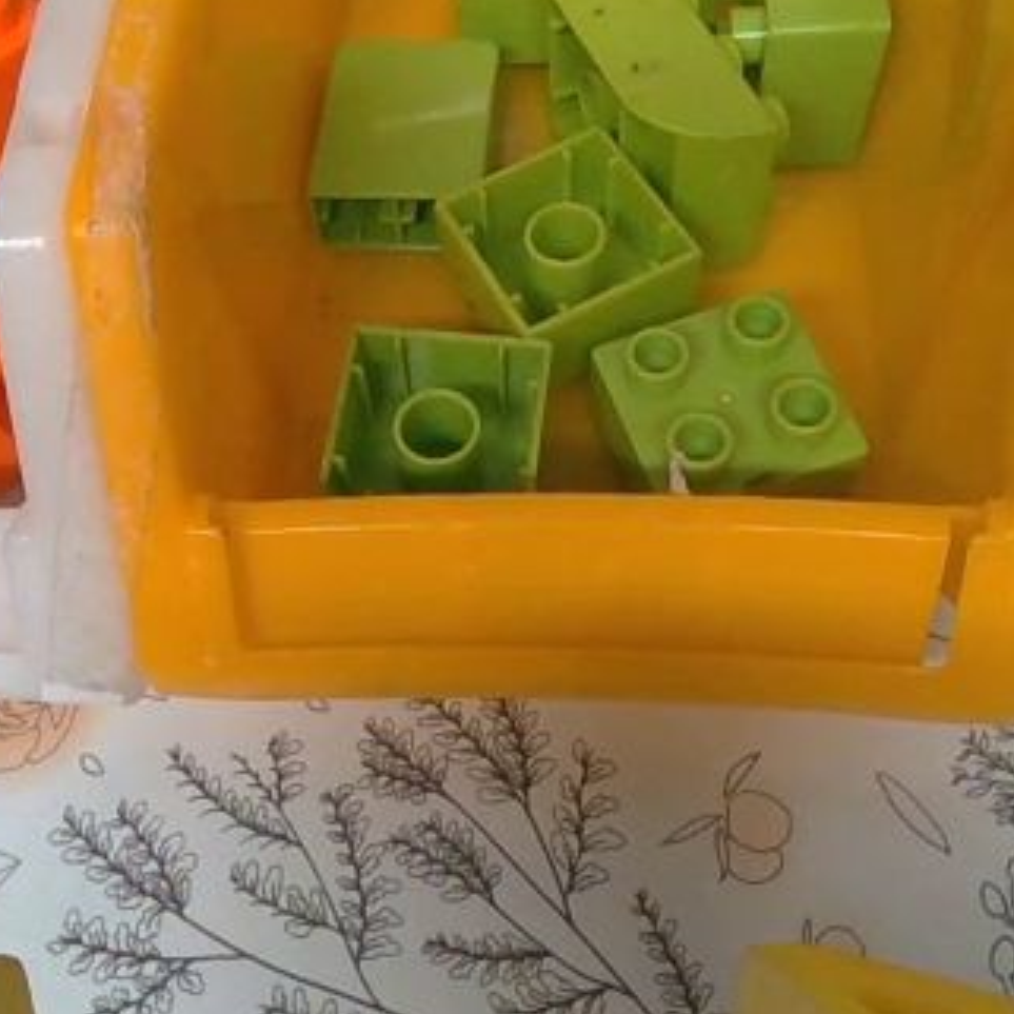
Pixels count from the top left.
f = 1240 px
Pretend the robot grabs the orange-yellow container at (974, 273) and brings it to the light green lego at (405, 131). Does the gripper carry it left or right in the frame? Left
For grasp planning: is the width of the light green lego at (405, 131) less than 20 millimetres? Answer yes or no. No
